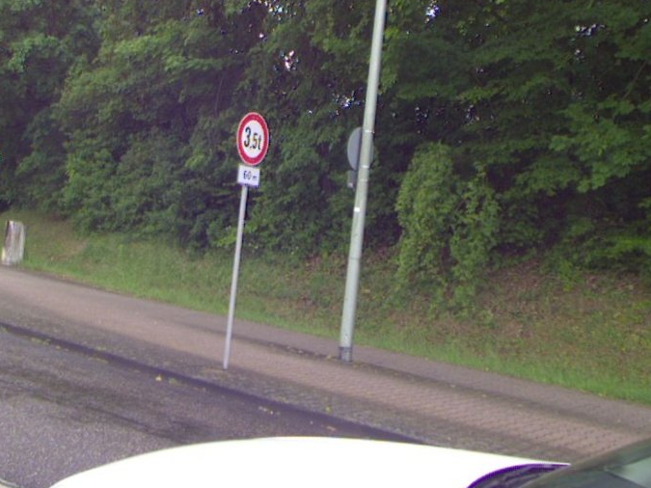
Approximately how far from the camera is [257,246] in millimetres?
21345

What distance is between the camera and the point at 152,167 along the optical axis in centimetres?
2532

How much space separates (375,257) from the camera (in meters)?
20.1

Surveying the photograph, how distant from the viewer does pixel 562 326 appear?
654 inches

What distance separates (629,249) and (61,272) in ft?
42.6

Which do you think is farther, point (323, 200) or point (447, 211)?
point (323, 200)

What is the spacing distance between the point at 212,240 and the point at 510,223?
24.0ft

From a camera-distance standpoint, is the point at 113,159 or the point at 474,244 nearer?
the point at 474,244

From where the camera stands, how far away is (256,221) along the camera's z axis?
70.7 feet

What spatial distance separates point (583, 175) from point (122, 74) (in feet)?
45.3

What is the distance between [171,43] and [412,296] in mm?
8017

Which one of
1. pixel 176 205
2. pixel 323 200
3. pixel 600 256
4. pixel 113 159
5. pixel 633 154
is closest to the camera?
pixel 633 154

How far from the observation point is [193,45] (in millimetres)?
19852

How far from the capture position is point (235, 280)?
2088cm

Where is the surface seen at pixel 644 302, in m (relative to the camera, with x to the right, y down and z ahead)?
(5.27, 0.94, 16.89)

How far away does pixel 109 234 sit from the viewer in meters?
27.0

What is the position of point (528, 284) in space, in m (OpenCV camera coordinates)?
(3.64, 0.70, 18.08)

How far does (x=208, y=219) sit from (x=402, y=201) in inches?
178

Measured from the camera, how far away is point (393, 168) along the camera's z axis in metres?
20.5

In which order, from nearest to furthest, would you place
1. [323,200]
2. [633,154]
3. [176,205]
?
1. [633,154]
2. [323,200]
3. [176,205]

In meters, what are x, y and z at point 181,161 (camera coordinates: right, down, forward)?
(-3.64, -2.00, 23.69)

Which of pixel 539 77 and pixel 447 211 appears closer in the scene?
pixel 539 77

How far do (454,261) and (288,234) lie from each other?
3.79 meters
